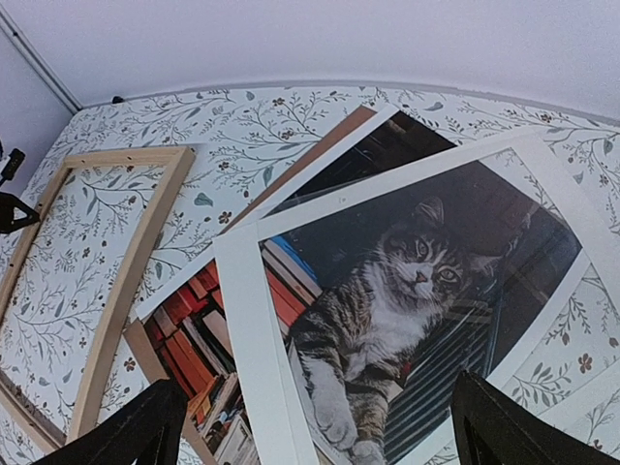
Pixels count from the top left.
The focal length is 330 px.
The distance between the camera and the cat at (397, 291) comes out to 280 millimetres.
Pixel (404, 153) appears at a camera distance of 352 millimetres.
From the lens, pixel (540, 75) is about 330 millimetres away.
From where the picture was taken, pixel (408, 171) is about 339 millimetres away.
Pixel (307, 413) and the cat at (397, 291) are 131 millimetres apart.
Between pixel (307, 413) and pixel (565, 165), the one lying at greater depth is pixel (565, 165).
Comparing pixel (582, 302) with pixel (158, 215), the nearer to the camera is pixel (582, 302).
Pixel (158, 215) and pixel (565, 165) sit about 491 millimetres from each other.
